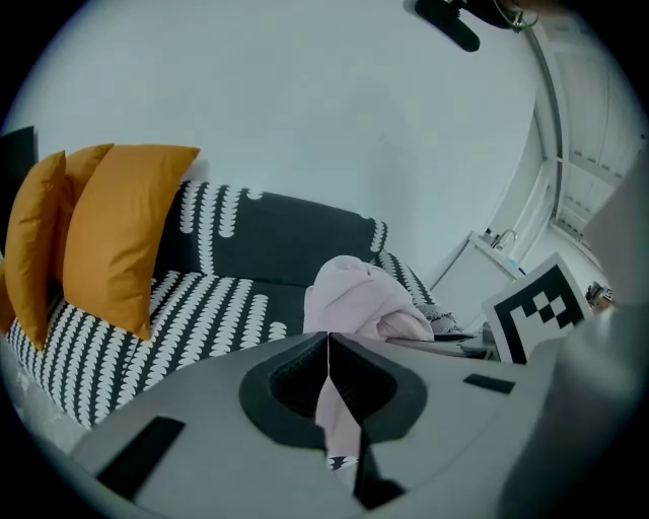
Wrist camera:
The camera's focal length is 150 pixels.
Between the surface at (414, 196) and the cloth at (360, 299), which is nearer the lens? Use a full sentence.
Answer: Comparing the cloth at (360, 299) with the surface at (414, 196), the nearer to the camera is the cloth at (360, 299).
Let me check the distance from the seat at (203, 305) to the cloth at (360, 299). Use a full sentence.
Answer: The seat at (203, 305) and the cloth at (360, 299) are 0.436 m apart.
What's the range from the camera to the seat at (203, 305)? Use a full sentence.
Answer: In camera coordinates, the seat at (203, 305) has a depth of 0.355 m.
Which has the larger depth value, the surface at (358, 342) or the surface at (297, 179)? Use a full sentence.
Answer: Between the surface at (358, 342) and the surface at (297, 179), the object deeper in the scene is the surface at (297, 179).
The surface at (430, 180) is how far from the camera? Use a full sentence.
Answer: The picture puts the surface at (430, 180) at a depth of 0.547 m.
